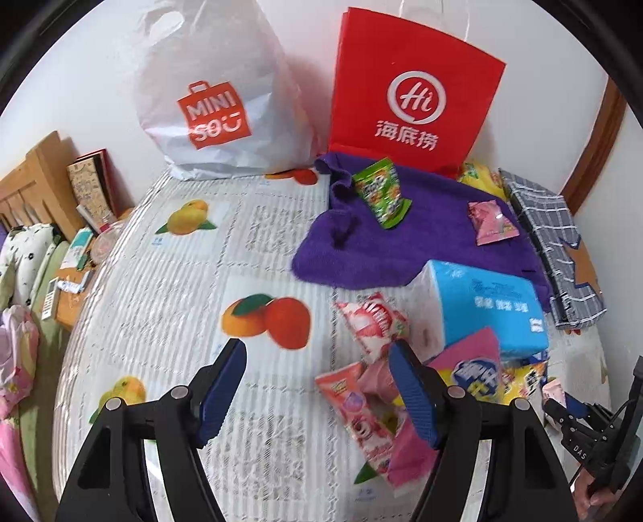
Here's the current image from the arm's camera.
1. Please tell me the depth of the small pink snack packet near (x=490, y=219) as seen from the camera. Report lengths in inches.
11.5 in
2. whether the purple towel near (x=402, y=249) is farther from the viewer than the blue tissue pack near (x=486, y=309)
yes
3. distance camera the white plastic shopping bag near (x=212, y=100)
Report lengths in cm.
23.0 cm
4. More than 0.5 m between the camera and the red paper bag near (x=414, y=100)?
no
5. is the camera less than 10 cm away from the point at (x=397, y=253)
no
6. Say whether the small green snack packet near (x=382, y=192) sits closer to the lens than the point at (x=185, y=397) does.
no
